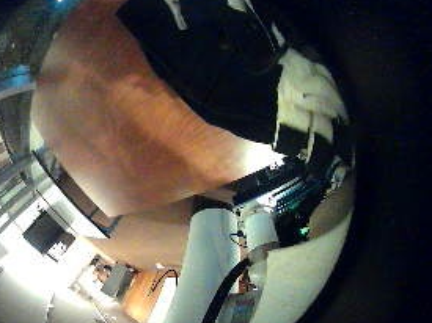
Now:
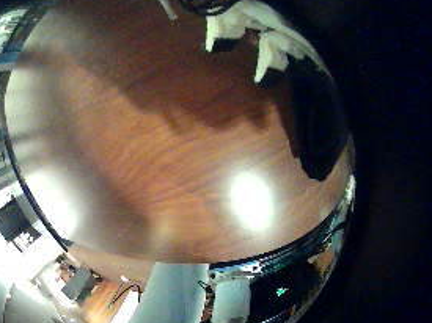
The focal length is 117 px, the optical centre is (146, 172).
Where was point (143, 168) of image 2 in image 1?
[176, 125]
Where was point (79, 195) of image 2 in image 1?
[136, 158]
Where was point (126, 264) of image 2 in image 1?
[160, 250]
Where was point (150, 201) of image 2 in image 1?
[182, 142]
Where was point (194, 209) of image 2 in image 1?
[205, 140]
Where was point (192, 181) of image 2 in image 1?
[200, 125]
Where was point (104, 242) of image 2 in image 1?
[154, 192]
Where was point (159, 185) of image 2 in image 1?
[185, 132]
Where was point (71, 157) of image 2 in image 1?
[130, 133]
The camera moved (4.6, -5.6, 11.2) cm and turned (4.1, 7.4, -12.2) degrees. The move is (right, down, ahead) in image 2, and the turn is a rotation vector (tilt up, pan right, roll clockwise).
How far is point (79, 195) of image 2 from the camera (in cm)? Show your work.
Match in image 1: (136, 158)
Lens distortion: too large to triangulate
Depth by eye ≈ 15.7 cm
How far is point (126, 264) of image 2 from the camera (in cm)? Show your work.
Match in image 1: (160, 250)
Lens distortion: too large to triangulate
Depth by eye ≈ 194.9 cm
